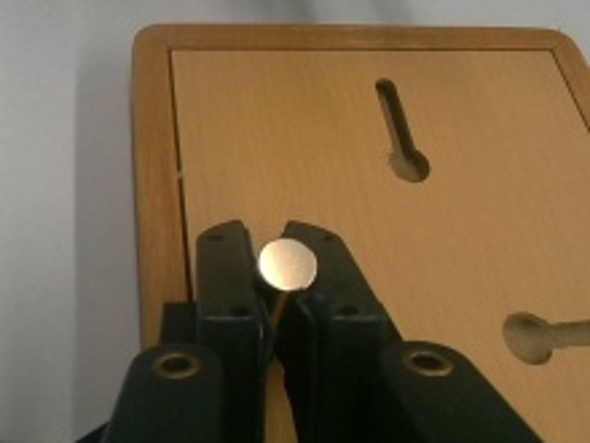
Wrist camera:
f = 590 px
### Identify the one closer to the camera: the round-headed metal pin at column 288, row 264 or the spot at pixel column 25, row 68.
The round-headed metal pin at column 288, row 264

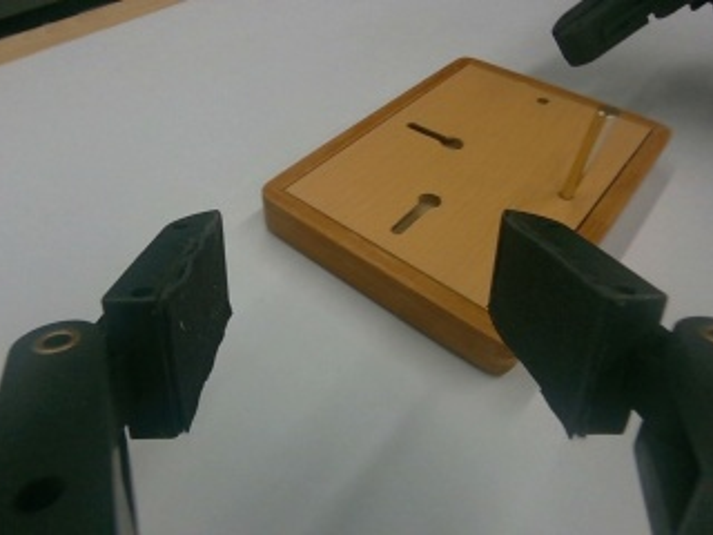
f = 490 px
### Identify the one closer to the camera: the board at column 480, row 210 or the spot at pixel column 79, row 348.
The spot at pixel column 79, row 348

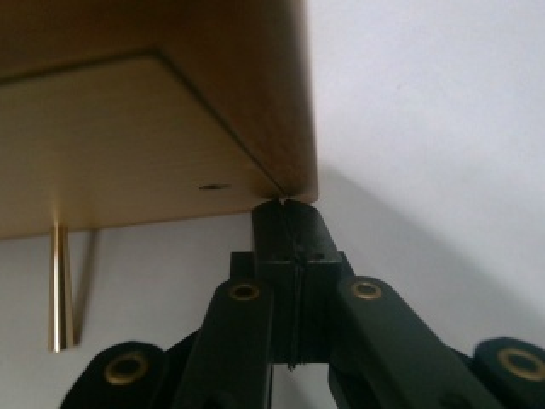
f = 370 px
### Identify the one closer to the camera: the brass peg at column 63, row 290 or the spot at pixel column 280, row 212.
The spot at pixel column 280, row 212

